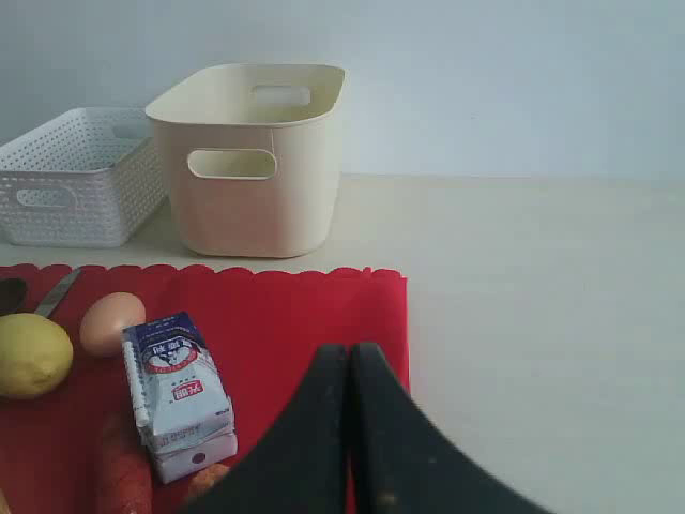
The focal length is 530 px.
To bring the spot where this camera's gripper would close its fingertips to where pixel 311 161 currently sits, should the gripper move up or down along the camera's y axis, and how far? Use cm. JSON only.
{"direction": "up", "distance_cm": 10.2}

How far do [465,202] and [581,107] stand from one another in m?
0.18

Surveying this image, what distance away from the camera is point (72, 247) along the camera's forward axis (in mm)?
558

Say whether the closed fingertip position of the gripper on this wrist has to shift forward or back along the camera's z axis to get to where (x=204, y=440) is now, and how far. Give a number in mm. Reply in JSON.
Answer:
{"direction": "forward", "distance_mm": 184}

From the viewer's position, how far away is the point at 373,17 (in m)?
0.62

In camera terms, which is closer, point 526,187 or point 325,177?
point 325,177

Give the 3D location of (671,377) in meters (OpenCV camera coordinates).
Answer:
(0.238, 0.102, 0.383)

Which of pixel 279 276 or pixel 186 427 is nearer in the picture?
pixel 186 427

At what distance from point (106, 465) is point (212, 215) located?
0.26 m

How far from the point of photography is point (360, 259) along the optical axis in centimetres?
52.6

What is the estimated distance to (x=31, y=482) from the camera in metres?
0.31

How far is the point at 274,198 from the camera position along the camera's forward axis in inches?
19.18

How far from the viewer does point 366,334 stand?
0.41 m

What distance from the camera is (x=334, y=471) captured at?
7.0 cm

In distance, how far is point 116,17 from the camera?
64.9 centimetres

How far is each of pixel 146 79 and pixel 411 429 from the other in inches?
27.51

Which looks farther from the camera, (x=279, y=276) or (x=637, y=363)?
(x=279, y=276)

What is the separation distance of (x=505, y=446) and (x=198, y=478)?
187 mm

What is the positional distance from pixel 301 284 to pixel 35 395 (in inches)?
8.52

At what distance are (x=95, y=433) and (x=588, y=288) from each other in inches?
16.24

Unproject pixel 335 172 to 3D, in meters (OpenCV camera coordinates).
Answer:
(-0.005, -0.069, 0.578)

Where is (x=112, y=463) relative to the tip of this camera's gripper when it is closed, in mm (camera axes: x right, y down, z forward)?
(-127, 92, 174)

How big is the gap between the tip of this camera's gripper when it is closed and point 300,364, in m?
0.28

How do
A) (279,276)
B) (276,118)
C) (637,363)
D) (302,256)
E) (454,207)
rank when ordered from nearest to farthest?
(637,363) → (279,276) → (302,256) → (454,207) → (276,118)

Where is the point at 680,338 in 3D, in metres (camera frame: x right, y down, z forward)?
(0.268, 0.081, 0.420)

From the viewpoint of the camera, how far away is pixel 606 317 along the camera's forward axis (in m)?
0.44

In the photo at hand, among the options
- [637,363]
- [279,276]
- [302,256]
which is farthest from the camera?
[302,256]
